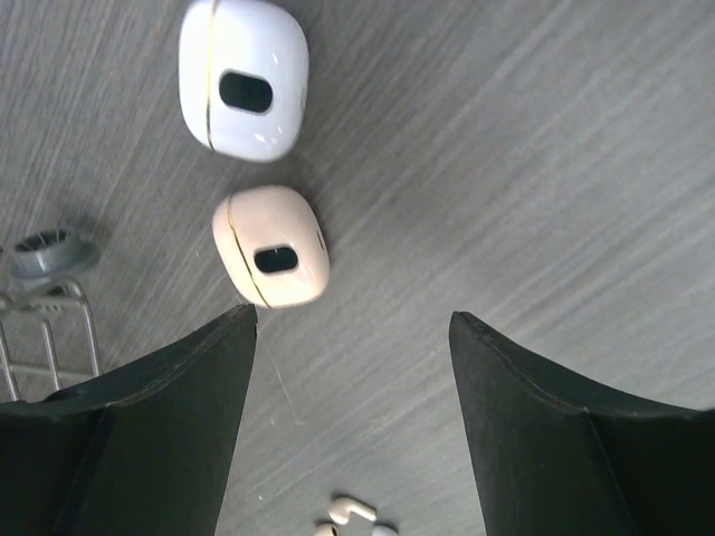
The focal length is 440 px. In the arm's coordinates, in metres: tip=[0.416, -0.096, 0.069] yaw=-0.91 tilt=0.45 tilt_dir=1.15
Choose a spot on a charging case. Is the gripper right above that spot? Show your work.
Charging case: pixel (241, 47)
Going straight down, the gripper lands at: (379, 254)
Error right in the picture ≈ -0.042 m
Error up in the picture ≈ 0.083 m
Picture right, in the arm's axes = (cos(yaw), sin(yaw)) = (cos(-0.91), sin(-0.91)) = (0.614, -0.790)
Picture up, in the arm's axes = (-sin(yaw), cos(yaw)) = (0.790, 0.614)
Move = error right * picture right + error up * picture up = -0.042 * (0.614, -0.790) + 0.083 * (0.790, 0.614) = (0.040, 0.084) m
Target = tip + move = (0.416, -0.096) + (0.040, 0.084) = (0.456, -0.012) m
Length of the move = sqrt(0.040^2 + 0.084^2) = 0.093 m
Lined up (within 0.02 m)? 0.093 >= 0.02, so no
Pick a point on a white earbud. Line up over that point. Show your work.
White earbud: pixel (343, 507)
Going straight down, the gripper lands at: (379, 254)
Error right in the picture ≈ -0.017 m
Error up in the picture ≈ -0.187 m
Picture right, in the arm's axes = (cos(yaw), sin(yaw)) = (cos(-0.91), sin(-0.91)) = (0.614, -0.790)
Picture up, in the arm's axes = (-sin(yaw), cos(yaw)) = (0.790, 0.614)
Move = error right * picture right + error up * picture up = -0.017 * (0.614, -0.790) + (-0.187) * (0.790, 0.614) = (-0.158, -0.101) m
Target = tip + move = (0.416, -0.096) + (-0.158, -0.101) = (0.258, -0.197) m
Length of the move = sqrt((-0.158)^2 + (-0.101)^2) = 0.188 m
Lined up before the move (within 0.02 m)? 0.188 >= 0.02, so no
